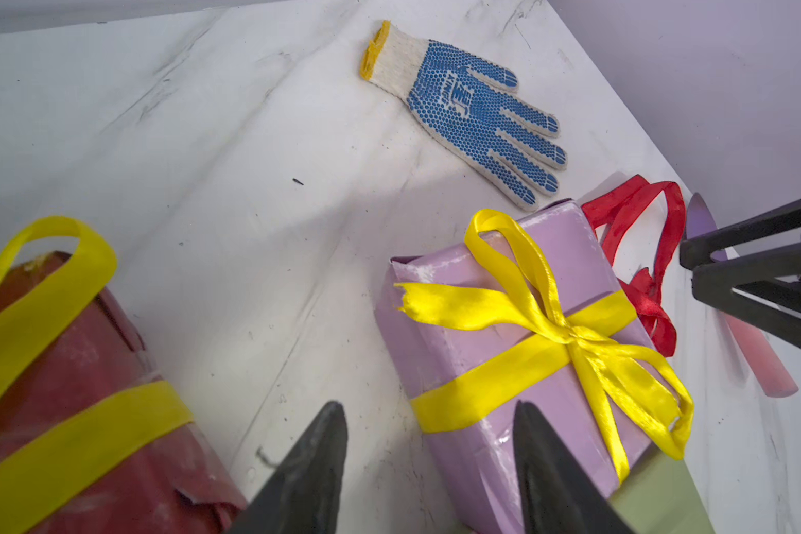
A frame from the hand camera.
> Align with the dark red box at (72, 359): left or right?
left
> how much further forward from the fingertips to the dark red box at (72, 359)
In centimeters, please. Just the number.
1.8
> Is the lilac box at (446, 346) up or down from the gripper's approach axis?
down
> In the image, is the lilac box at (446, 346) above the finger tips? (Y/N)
Y
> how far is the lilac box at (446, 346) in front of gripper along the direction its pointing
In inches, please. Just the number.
2.2
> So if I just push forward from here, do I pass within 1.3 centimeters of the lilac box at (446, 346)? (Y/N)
N
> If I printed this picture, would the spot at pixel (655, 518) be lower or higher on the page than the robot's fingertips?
lower
